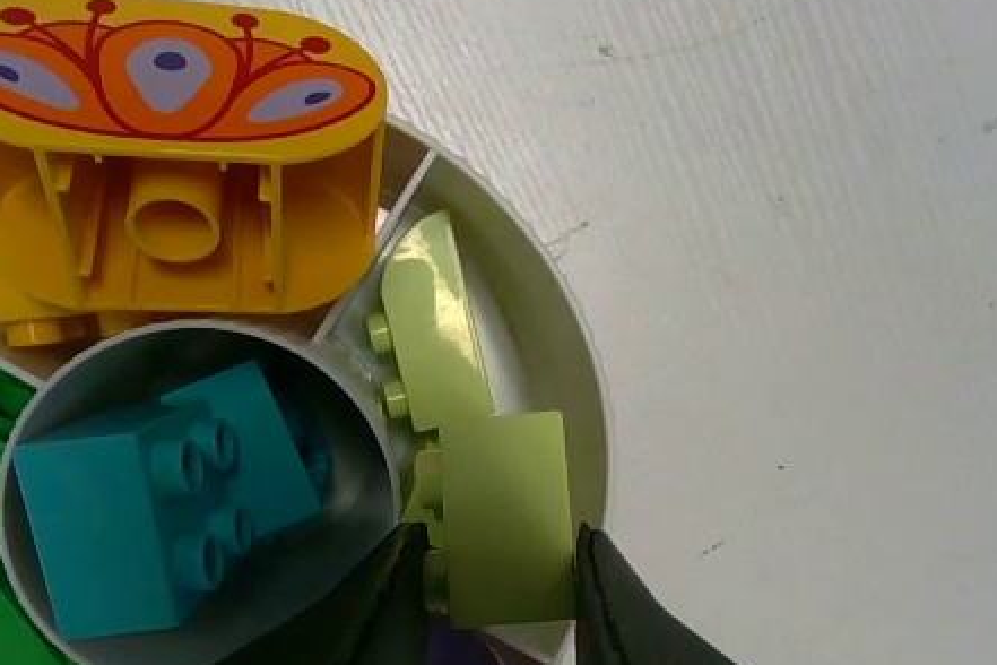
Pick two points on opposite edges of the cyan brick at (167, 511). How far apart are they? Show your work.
Real size ≈ 3.3 cm
Endpoints: (37, 546), (251, 490)
Size in pixels = √((251 − 37)² + (546 − 490)²) = 221 px
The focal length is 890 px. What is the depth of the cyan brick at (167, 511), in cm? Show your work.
Depth = focal length × real size ÷ size in pixels = 890 × 3.3 ÷ 221 = 13.3 cm
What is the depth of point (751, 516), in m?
0.290
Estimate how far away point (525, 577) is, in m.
0.136
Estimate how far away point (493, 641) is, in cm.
16.0
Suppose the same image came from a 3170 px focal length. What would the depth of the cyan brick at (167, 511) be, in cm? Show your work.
Depth = focal length × real size ÷ size in pixels = 3170 × 3.3 ÷ 221 = 47.3 cm
